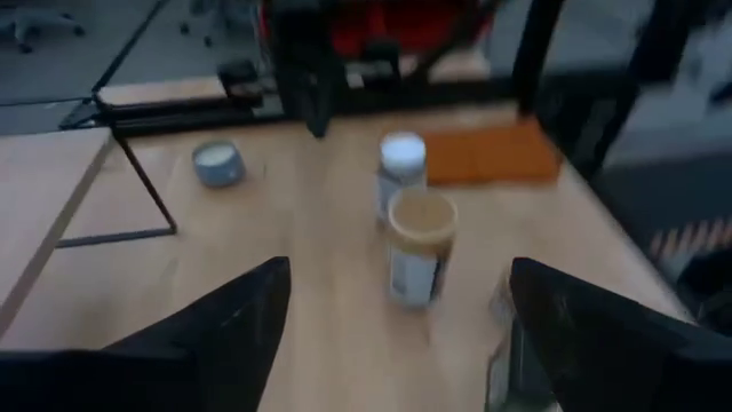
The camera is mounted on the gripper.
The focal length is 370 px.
lateral delta fingertips to the small cork-topped jar seen at x=423, y=212
I need it in cm.
Answer: For the small cork-topped jar seen at x=423, y=212: 3.6cm to the right.
The small cork-topped jar seen at x=423, y=212 is how far from the camera (cm)?
Answer: 31.3cm or so.
